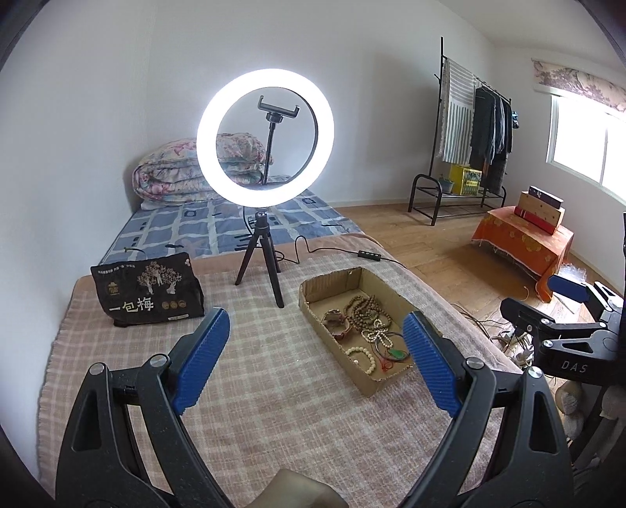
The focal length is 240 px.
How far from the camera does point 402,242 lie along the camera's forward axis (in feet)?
5.096

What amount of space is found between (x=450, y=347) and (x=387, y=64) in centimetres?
227.4

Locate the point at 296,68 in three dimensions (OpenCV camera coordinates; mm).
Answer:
(-123, -1272, 1381)

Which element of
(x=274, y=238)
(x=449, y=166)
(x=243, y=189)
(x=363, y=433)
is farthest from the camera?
(x=449, y=166)

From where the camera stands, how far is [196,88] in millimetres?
1186

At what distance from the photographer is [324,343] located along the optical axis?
1.383 feet

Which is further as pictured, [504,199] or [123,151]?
[504,199]

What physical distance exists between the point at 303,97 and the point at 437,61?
2.459m

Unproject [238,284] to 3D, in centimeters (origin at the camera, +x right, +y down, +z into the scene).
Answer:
(-18.5, 9.4, 56.9)

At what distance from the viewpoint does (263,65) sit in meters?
1.283

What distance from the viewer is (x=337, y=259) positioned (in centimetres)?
69.6

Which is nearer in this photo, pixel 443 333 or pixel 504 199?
pixel 443 333

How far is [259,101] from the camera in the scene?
333 mm

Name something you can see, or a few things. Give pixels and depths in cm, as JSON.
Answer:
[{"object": "black snack bag", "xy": [146, 291], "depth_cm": 39.8}, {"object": "black tripod", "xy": [270, 265], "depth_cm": 50.8}]

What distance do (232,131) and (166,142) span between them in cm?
47.6

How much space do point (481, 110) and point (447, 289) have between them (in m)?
1.813

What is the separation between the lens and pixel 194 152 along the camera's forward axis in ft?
3.300

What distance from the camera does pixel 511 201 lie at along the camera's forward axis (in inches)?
88.16
